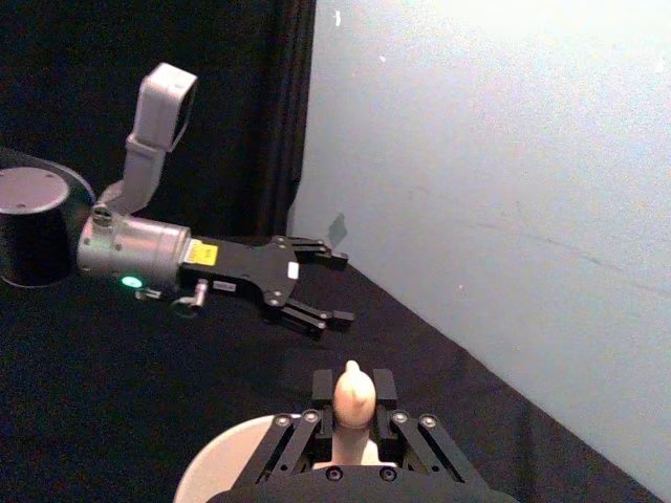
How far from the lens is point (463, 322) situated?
0.564 metres

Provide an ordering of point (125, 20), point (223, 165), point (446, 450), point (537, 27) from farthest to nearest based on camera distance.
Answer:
point (223, 165)
point (125, 20)
point (537, 27)
point (446, 450)

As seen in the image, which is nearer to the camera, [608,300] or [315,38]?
[608,300]

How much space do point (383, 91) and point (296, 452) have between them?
676mm

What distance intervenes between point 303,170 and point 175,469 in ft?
2.457

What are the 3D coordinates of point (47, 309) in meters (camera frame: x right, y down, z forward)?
(-0.331, 0.067, 0.475)

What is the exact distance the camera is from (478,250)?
1.770 feet

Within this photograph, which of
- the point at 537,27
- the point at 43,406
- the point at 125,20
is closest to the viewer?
the point at 43,406

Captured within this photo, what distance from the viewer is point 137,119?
25.1 cm

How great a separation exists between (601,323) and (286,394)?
322 millimetres

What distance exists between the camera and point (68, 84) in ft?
2.469

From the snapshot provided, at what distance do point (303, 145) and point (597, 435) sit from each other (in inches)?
30.37

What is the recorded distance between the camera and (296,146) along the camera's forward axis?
0.950m

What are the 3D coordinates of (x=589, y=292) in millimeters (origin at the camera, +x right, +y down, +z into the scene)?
(262, 42, 419)

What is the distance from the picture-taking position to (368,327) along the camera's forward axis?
0.569m

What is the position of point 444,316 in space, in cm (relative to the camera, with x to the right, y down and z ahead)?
(15.9, 9.4, 59.5)

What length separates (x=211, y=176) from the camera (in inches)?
36.70

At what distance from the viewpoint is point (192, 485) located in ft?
0.732

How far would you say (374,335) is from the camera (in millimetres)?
550

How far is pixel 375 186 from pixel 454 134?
190mm

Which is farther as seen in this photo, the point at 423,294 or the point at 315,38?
the point at 315,38

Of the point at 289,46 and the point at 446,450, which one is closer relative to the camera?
the point at 446,450

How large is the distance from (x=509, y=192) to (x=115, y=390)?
473 mm
